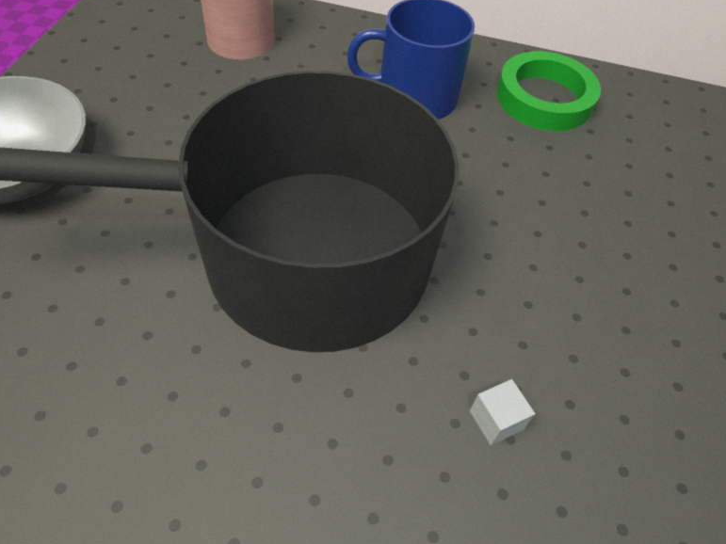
What's the depth of the block at (501, 411) in this frame? A rough figure will do. Reply in plain English. -> 424 mm, roughly.
Quick sanity check: pixel (72, 132) more than 1100 mm out from the camera? Return a boolean. -> false
I'd like the distance from the camera to the pot at (296, 202). A rough figure will do. Reply in plain English. -> 559 mm or so.
